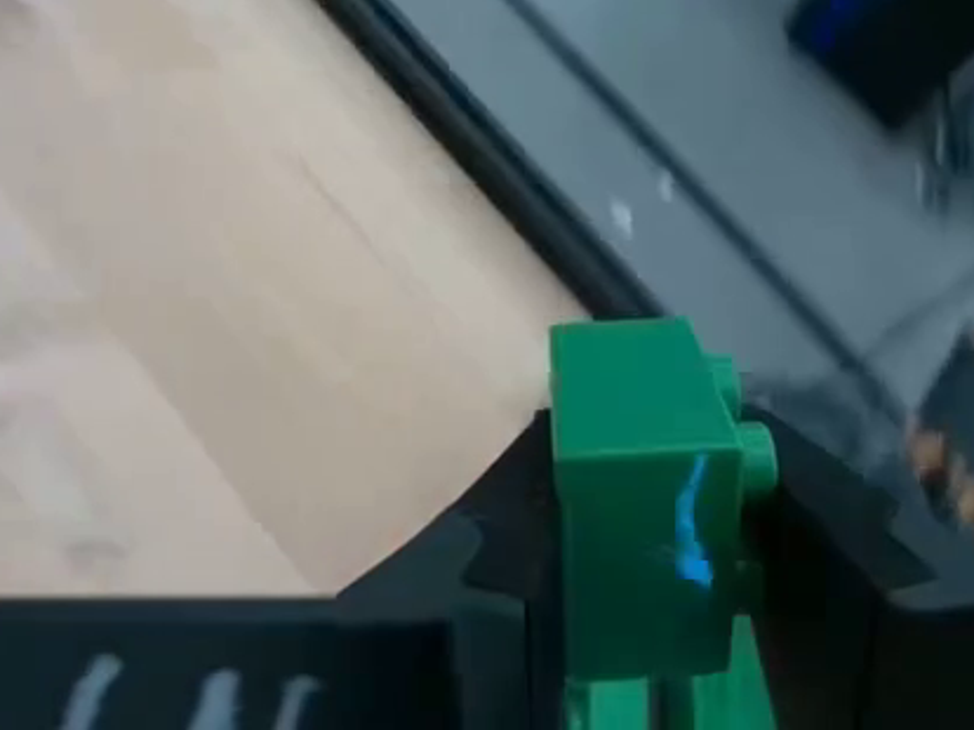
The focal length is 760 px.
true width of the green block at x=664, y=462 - 2.2 cm
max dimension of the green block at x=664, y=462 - 4.1 cm
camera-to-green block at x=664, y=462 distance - 7.6 cm
